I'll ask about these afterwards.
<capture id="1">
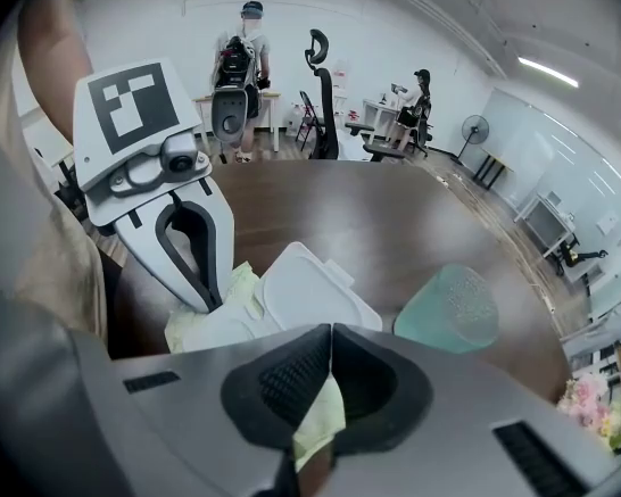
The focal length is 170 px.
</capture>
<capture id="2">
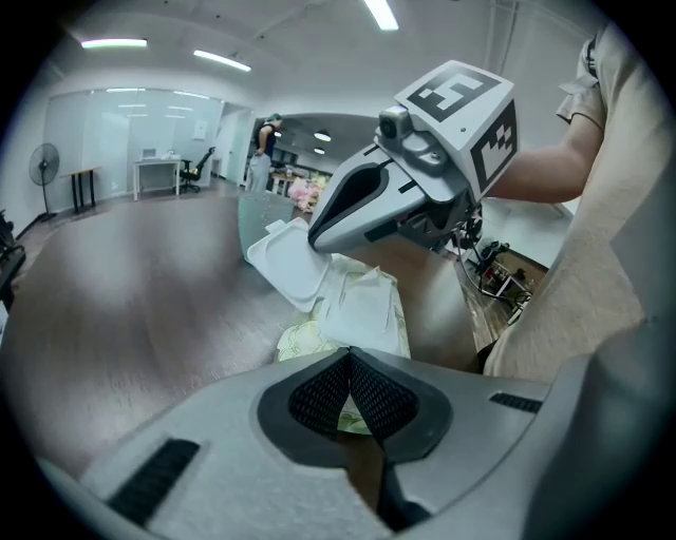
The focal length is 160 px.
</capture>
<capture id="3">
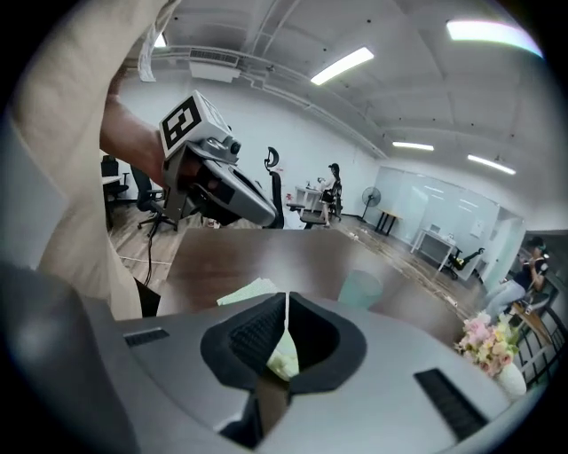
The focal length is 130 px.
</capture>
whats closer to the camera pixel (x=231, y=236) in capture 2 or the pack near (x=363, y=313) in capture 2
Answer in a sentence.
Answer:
I'd say the pack near (x=363, y=313) in capture 2.
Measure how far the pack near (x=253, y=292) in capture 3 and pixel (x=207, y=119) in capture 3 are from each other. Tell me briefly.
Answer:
Around 28.1 cm.
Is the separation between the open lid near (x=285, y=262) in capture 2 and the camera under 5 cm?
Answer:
No
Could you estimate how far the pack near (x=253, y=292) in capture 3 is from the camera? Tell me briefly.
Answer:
Estimated at 24.8 cm.
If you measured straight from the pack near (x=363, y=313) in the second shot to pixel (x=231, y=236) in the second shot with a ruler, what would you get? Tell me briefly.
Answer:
Estimated: 28.8 cm.
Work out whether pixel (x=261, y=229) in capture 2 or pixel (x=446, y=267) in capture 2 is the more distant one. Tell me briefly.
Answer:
Farther: pixel (x=446, y=267) in capture 2
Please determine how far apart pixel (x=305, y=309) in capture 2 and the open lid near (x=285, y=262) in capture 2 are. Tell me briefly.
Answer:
Straight line: 3.8 cm.
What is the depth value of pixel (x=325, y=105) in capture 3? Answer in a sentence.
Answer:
Its depth is about 270.9 cm.
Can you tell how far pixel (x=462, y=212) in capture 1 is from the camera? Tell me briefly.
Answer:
36.8 cm from the camera.
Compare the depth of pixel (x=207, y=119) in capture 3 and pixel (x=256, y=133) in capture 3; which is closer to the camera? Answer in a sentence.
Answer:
That's pixel (x=207, y=119) in capture 3.
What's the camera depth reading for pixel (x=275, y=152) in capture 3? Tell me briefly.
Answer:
Depth: 103.3 cm.
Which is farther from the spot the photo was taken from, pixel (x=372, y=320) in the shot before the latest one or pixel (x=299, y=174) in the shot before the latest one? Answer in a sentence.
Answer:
Pixel (x=299, y=174) in the shot before the latest one is farther.
